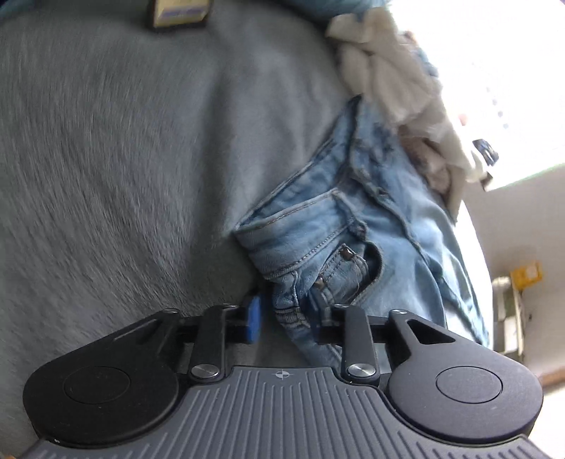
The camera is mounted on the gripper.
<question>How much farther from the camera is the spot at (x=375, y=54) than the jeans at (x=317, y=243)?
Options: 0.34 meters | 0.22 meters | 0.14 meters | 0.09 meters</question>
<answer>0.22 meters</answer>
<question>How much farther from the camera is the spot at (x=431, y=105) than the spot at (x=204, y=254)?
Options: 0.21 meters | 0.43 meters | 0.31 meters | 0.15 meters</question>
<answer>0.31 meters</answer>
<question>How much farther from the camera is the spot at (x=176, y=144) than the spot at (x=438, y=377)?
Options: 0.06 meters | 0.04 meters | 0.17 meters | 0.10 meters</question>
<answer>0.10 meters</answer>
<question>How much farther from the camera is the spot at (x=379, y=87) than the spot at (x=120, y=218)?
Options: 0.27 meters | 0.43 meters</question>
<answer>0.27 meters</answer>
